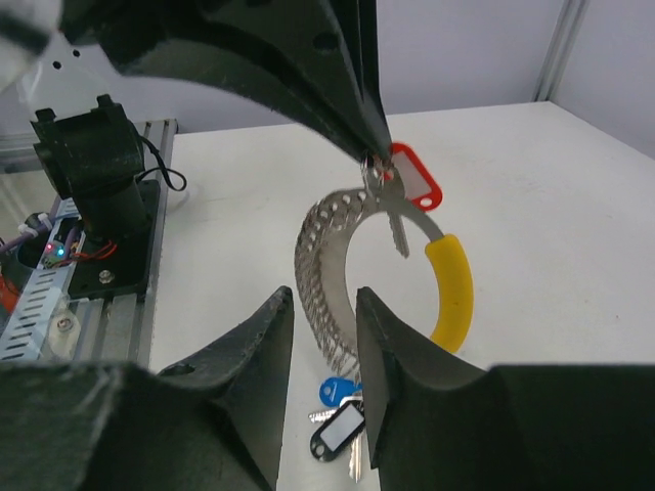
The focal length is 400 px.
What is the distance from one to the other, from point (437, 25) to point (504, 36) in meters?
0.140

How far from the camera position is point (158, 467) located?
40 mm

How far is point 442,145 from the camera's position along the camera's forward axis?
0.619 metres

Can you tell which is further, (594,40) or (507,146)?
(594,40)

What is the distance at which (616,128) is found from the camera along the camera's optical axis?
2.183 ft

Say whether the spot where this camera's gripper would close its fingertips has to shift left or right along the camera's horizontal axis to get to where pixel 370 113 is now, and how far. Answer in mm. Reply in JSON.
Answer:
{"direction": "right", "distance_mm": 19}

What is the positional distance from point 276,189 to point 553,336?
1.154ft

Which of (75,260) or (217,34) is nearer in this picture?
(217,34)

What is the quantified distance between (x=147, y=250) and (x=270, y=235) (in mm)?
130

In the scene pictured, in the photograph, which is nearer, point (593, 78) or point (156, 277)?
point (156, 277)

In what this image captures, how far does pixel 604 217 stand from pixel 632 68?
1.073 ft

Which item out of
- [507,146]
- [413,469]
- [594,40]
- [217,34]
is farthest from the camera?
[594,40]

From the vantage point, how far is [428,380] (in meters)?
0.067

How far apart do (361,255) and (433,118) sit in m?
0.396

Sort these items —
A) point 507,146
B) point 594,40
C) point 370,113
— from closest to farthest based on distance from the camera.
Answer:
point 370,113
point 507,146
point 594,40

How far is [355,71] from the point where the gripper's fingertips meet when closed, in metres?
0.086

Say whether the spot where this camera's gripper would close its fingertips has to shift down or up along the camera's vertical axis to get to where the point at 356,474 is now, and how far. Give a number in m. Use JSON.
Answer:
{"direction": "down", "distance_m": 0.130}

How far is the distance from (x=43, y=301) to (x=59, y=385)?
424mm

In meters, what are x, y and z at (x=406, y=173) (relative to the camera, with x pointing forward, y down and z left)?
(0.191, -0.036, -0.037)

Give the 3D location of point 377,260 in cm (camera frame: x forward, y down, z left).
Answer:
(41.6, 1.2, -5.0)

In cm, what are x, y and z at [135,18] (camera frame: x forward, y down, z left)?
(9.1, -5.3, 4.5)

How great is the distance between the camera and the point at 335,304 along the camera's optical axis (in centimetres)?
23.3

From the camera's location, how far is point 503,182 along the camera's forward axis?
1.762 feet

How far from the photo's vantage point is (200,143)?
2.034ft

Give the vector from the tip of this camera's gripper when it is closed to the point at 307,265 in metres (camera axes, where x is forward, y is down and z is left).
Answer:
(0.068, -0.008, 0.010)

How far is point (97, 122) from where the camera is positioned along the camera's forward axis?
348 millimetres

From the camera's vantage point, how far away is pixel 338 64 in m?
0.126
